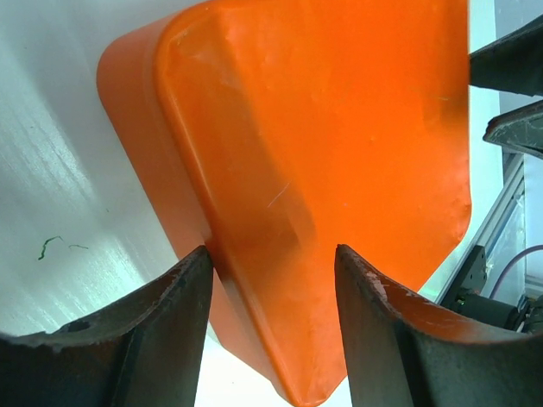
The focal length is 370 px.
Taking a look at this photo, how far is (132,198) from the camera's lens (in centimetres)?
16.7

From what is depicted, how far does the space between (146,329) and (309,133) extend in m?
0.10

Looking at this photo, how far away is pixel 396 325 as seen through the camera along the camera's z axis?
0.238 ft

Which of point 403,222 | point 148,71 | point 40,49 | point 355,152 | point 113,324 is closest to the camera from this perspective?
point 113,324

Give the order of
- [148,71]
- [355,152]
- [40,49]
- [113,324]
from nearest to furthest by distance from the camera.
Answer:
[113,324]
[148,71]
[40,49]
[355,152]

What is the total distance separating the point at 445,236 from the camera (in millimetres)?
241

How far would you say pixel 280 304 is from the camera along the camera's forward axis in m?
0.15

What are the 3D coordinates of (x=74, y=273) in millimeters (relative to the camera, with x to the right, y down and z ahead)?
(-81, 29, 155)

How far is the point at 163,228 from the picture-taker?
177mm

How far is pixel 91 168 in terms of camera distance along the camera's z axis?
0.15 metres

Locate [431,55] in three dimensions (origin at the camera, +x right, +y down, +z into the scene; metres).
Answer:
(0.083, -0.077, 0.192)

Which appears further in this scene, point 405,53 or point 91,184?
point 405,53

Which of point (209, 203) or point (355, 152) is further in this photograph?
point (355, 152)

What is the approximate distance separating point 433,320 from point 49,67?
0.15m

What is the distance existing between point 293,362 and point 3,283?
119 mm

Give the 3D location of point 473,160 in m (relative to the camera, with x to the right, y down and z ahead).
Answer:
(0.243, -0.051, 0.442)

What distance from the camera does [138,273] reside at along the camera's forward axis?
0.17 m

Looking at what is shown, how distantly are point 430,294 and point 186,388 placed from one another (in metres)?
0.37

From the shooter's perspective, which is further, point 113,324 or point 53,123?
point 53,123

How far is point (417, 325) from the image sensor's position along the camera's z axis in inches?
2.77

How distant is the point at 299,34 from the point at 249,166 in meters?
0.05

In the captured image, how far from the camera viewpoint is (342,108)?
0.16m

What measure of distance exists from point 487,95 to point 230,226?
440 mm
